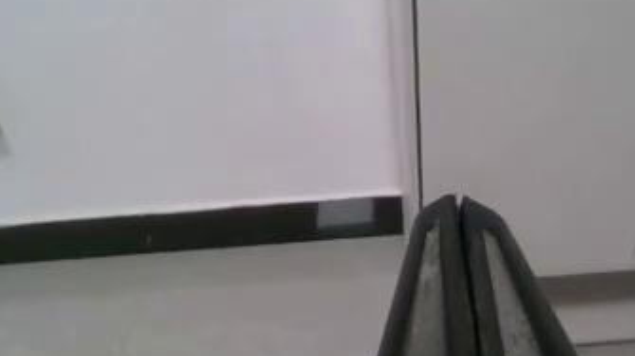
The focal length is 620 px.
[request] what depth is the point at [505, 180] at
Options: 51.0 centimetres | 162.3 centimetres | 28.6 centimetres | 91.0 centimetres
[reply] 51.0 centimetres
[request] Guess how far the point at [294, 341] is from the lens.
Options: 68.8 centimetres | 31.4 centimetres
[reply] 68.8 centimetres
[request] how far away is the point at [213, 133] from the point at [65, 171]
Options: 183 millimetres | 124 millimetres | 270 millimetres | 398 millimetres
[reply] 183 millimetres
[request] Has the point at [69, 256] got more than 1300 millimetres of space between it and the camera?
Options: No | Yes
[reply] No
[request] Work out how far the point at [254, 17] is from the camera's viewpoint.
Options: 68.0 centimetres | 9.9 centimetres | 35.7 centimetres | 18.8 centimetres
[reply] 68.0 centimetres
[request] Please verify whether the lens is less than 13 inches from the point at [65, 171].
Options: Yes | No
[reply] No
